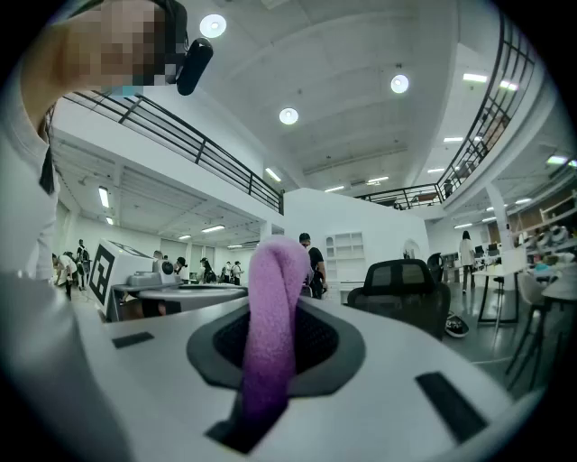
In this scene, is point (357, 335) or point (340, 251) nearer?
point (357, 335)

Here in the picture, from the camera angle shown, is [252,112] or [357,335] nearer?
[357,335]

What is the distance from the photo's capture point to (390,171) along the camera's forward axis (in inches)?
209.61

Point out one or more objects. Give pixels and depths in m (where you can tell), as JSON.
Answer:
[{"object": "chair", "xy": [407, 290]}, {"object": "cloth", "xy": [270, 316], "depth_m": 0.077}]

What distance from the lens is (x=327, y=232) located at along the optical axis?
339.6 centimetres

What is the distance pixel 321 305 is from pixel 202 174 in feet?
8.973

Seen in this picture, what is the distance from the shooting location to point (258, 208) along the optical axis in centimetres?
338.4

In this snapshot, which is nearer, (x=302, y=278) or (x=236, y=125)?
(x=302, y=278)

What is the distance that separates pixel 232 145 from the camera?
123.61 inches

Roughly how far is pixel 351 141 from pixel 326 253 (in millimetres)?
4357

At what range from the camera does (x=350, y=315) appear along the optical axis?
0.068 m

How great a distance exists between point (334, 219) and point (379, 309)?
3055mm

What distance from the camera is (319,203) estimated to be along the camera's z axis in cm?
373.1

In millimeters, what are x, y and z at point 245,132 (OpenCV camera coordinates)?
(-1129, -2854, 3468)

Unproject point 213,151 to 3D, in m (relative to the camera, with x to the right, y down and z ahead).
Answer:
(-1.489, -1.637, 2.466)

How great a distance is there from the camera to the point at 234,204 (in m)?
2.770

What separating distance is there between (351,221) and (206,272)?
11.841ft

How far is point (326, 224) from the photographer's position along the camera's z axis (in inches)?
136.50
